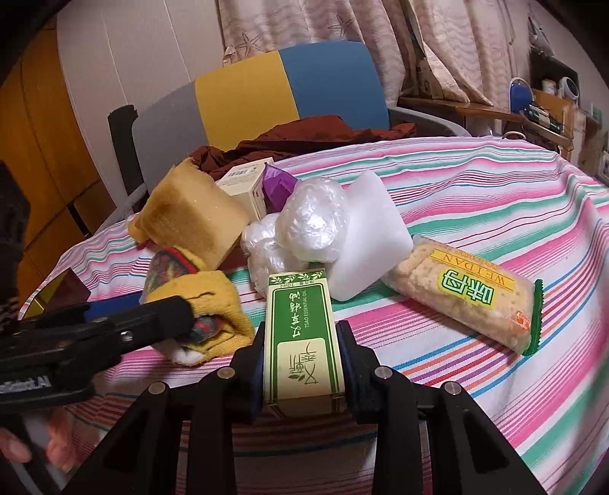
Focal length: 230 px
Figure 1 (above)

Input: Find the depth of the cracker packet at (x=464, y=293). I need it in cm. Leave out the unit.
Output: 10
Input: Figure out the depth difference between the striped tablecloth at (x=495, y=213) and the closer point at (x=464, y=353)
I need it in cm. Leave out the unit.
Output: 7
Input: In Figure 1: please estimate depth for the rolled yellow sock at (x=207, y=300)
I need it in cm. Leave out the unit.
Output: 12
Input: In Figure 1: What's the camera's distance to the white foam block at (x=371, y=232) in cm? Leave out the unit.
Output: 11
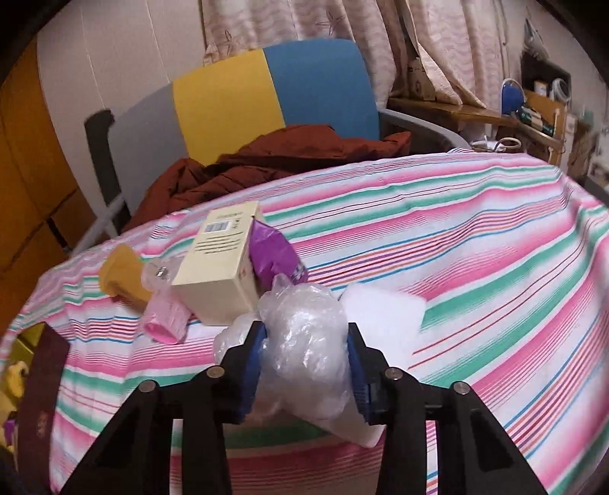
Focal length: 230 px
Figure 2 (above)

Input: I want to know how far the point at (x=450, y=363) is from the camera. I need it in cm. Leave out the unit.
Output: 12
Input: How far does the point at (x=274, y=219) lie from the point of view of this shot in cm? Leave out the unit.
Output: 27
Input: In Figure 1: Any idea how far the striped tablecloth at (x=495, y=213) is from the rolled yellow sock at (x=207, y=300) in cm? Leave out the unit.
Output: 25
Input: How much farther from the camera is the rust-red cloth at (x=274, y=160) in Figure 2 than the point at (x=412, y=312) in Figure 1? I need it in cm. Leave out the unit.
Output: 30
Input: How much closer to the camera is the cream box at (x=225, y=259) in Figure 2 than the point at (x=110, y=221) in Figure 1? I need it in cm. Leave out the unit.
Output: 48
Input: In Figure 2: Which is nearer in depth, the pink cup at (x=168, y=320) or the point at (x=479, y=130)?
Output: pink cup at (x=168, y=320)
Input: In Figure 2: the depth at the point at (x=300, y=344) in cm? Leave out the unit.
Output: 10
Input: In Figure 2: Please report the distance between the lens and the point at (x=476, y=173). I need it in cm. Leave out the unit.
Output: 27
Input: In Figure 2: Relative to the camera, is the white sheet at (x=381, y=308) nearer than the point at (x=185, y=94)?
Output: Yes
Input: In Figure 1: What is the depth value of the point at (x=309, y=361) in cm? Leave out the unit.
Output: 9
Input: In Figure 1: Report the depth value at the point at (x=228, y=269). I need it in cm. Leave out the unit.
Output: 19
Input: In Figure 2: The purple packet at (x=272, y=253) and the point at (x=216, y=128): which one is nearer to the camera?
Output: purple packet at (x=272, y=253)
